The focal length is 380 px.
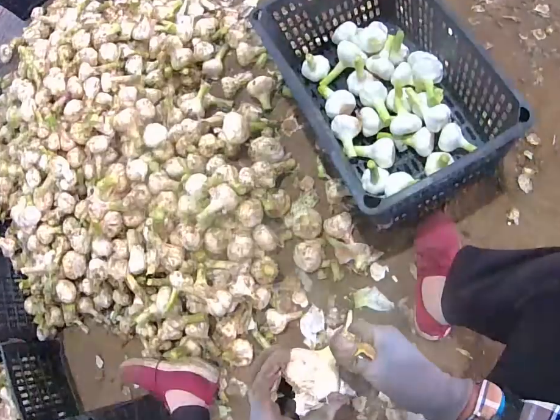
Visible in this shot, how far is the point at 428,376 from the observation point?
0.320 m

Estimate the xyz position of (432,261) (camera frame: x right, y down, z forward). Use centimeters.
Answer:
(26.7, 8.8, 61.4)

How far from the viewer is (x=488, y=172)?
2.164 ft

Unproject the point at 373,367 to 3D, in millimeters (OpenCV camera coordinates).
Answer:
(87, 150, 326)

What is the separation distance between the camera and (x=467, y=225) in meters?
0.675

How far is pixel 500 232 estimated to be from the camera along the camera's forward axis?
0.645 m

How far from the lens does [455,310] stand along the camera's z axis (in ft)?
1.668

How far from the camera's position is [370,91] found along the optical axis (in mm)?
687

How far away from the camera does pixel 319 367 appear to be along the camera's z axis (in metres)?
0.335

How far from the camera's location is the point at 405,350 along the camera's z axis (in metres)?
0.340

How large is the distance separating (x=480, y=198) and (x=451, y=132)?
6.13 inches

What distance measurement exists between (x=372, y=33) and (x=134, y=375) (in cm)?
95.1

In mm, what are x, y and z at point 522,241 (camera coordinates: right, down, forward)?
(478, 56, 629)

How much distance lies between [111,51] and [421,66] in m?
0.689

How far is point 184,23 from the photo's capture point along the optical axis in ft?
2.898
